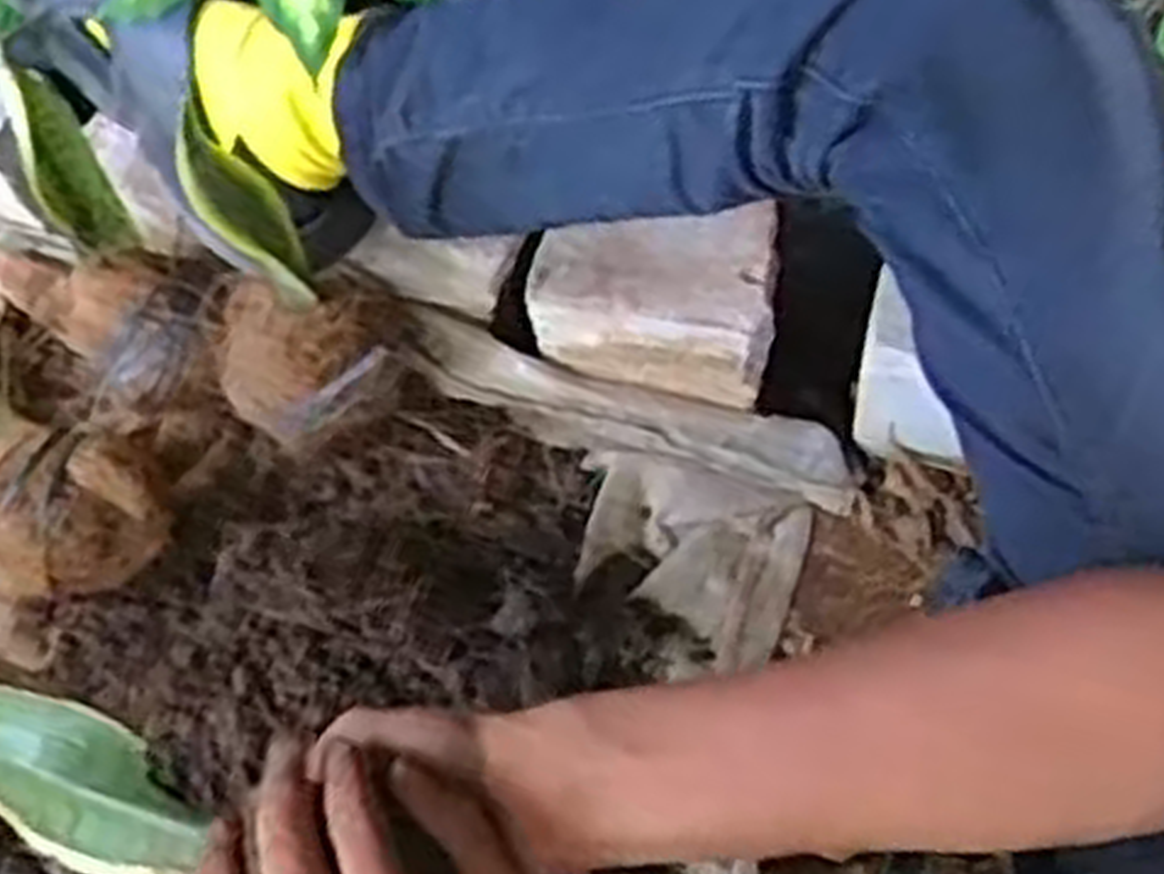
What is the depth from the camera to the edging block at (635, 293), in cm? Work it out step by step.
Edge pixels: (525, 306), (773, 306)
Physical span across the line of sight ≈ 14.8 cm
Apparent span = 773 - 525 = 248 px
Focal length ≈ 1490 px
Depth = focal length · physical span / apparent span = 1490 · 14.8 / 248 = 88.9 cm
